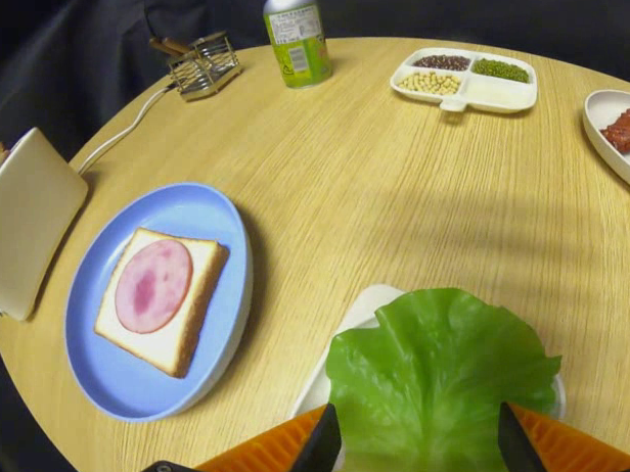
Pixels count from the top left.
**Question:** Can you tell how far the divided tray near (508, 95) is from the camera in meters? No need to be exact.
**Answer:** Estimated at 0.27 m.

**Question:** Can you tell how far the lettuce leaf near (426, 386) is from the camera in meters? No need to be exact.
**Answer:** Estimated at 0.12 m.

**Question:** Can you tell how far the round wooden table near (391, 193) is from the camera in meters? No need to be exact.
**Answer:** Estimated at 0.25 m.

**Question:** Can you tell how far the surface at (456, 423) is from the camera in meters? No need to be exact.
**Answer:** Estimated at 0.11 m.

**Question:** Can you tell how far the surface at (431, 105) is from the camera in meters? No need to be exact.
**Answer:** Estimated at 0.31 m.

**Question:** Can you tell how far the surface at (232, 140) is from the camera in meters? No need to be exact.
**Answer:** Estimated at 0.37 m.

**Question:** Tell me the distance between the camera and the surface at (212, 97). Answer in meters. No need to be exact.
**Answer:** Estimated at 0.48 m.

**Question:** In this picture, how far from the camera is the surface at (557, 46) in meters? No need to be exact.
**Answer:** Its depth is about 0.36 m.

